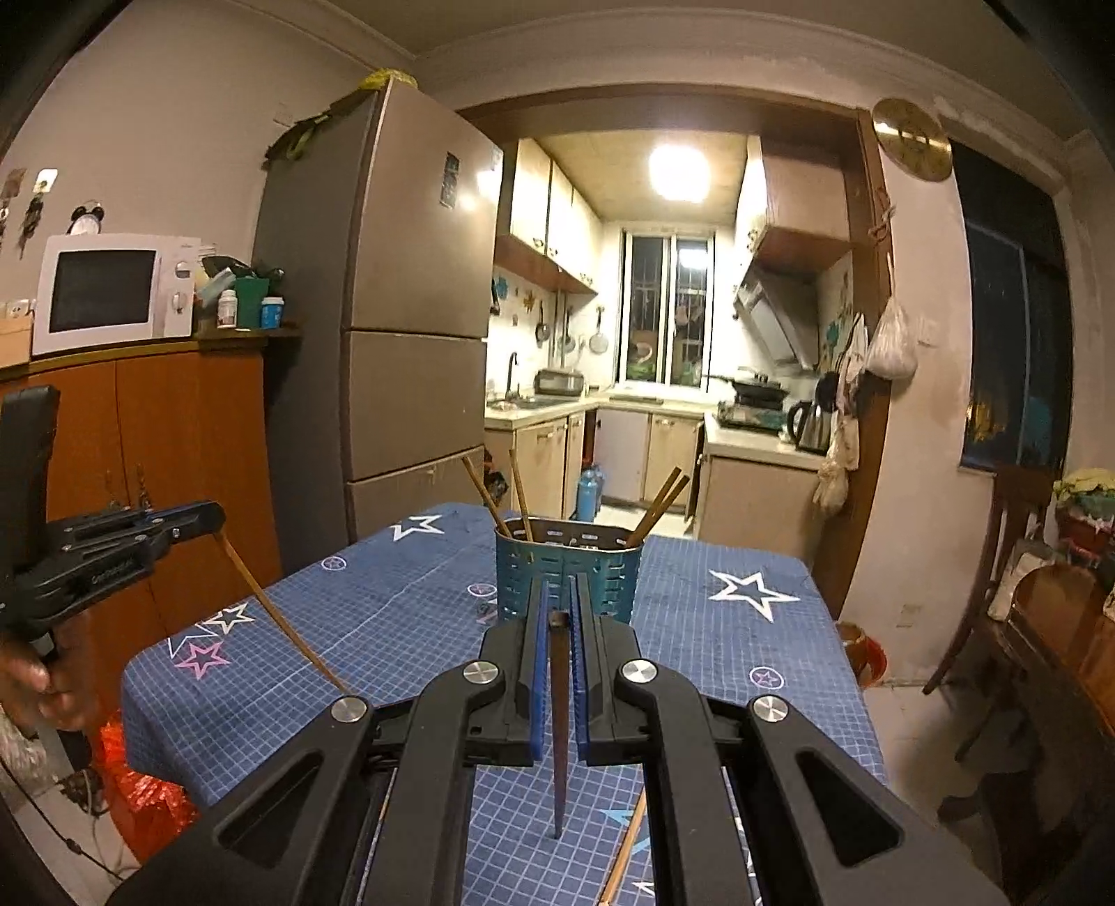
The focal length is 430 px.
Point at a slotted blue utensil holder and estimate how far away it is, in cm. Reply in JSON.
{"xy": [563, 548], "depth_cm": 41.3}
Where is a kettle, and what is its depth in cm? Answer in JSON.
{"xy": [807, 423], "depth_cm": 152.9}
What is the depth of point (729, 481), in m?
1.548
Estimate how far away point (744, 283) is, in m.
2.197
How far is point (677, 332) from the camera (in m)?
3.387
